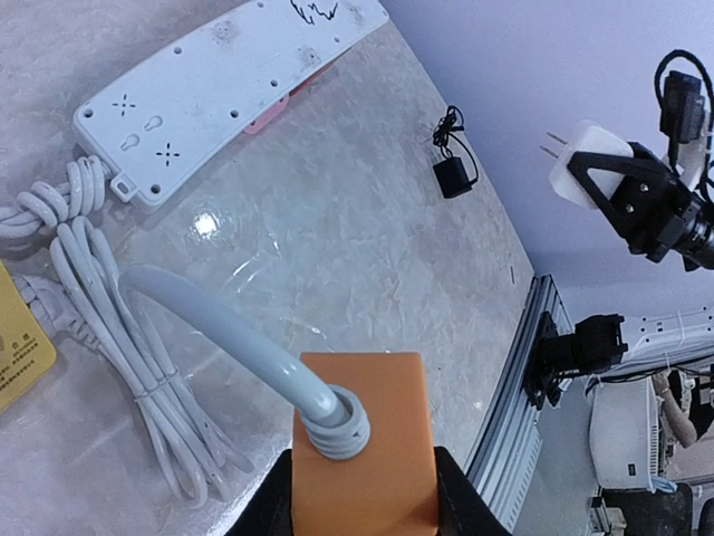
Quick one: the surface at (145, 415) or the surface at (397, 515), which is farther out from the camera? The surface at (145, 415) is the farther one.
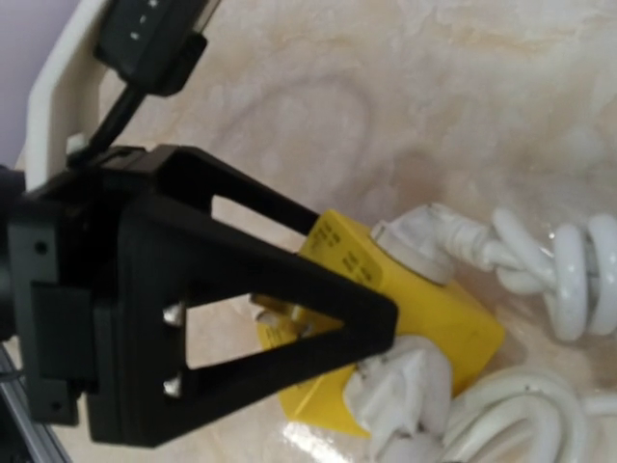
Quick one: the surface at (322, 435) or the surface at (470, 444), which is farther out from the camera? The surface at (322, 435) is the farther one.
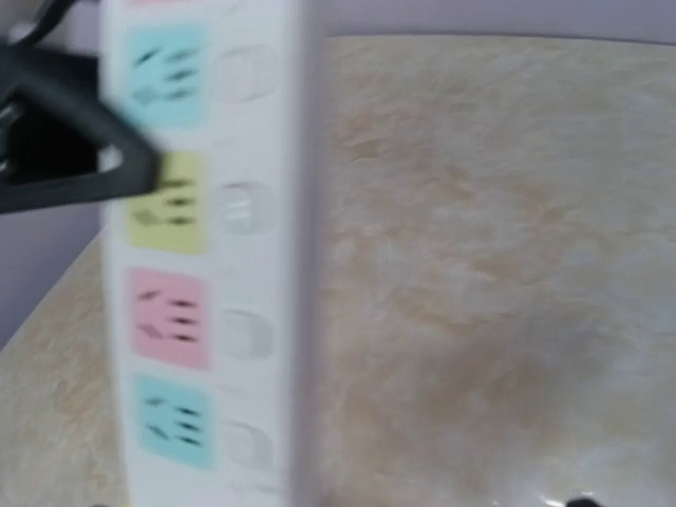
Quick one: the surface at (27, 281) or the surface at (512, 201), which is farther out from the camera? The surface at (27, 281) is the farther one.
